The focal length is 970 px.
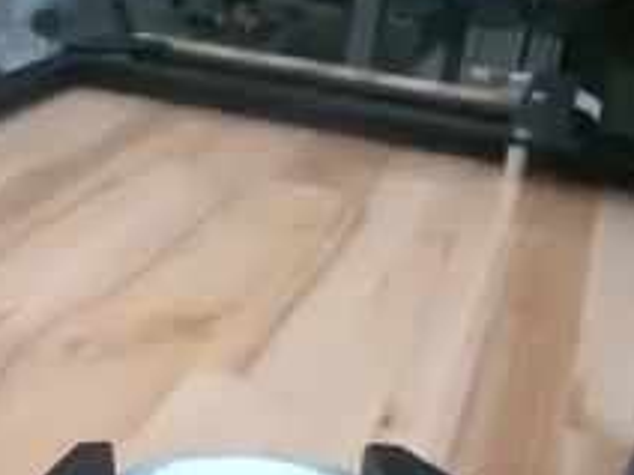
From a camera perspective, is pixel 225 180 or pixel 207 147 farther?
pixel 207 147

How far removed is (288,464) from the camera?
104 mm

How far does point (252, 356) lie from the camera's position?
371mm

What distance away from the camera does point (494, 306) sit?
0.444 m

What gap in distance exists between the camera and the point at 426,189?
0.576m

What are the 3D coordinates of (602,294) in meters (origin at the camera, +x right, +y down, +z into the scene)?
(0.130, 0.028, 0.470)

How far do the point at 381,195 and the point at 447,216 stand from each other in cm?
4.0

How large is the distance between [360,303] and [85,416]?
148mm

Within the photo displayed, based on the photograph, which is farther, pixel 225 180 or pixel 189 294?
pixel 225 180

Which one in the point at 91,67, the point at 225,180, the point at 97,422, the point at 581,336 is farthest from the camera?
the point at 91,67

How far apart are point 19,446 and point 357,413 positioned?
0.390ft

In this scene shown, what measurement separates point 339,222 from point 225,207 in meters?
0.060

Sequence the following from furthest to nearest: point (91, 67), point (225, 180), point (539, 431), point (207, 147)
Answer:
point (91, 67), point (207, 147), point (225, 180), point (539, 431)

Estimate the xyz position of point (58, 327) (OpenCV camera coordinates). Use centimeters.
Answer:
(-10.2, 3.5, 37.2)

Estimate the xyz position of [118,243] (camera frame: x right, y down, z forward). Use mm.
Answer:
(-95, 3, 453)

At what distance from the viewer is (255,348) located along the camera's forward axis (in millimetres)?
379

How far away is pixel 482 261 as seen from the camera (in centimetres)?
48.7

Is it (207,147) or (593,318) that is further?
(207,147)

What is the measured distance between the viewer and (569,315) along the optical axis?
0.444 m

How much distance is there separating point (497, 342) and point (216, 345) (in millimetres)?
118

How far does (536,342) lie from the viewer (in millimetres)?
415

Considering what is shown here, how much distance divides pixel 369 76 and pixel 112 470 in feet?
2.302

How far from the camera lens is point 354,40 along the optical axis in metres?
1.995
